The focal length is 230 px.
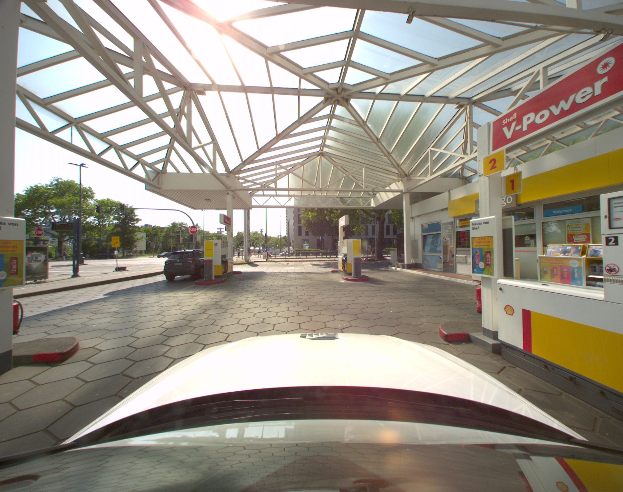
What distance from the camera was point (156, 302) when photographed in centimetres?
663

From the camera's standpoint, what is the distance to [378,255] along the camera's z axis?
1230 inches

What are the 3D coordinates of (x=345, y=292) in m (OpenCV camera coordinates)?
(0.98, 1.53, 7.55)

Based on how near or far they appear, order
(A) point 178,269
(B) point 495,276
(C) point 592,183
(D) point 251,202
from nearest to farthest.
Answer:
(B) point 495,276 < (C) point 592,183 < (A) point 178,269 < (D) point 251,202

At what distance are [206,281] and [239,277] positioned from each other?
8.08ft

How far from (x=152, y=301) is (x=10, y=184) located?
14.8 ft

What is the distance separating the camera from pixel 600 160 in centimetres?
594

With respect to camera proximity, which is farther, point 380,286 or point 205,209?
point 205,209

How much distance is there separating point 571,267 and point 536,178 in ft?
22.9

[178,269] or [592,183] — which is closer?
[592,183]

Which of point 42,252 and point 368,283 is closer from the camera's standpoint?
point 368,283

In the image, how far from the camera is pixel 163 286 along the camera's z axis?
9647 mm

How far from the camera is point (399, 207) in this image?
2039 centimetres

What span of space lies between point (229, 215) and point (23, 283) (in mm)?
11007

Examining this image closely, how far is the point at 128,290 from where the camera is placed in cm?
905

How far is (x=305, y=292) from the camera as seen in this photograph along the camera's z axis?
777cm

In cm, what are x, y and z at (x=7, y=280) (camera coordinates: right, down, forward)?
(-381, 44, 288)

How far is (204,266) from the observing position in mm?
12291

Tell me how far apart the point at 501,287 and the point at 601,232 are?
3.91ft

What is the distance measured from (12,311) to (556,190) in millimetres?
11912

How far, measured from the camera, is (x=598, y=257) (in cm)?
211

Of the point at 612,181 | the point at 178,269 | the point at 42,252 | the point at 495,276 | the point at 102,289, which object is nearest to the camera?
the point at 495,276

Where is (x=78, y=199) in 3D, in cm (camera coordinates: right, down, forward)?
(-5357, -1001, 5253)
